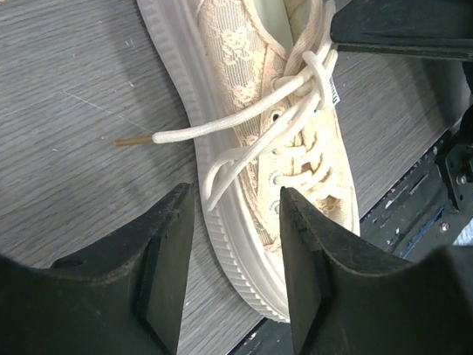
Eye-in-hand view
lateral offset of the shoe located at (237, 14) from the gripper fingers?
Right: 0.1 centimetres
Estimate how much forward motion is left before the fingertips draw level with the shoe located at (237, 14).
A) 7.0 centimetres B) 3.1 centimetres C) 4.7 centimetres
A
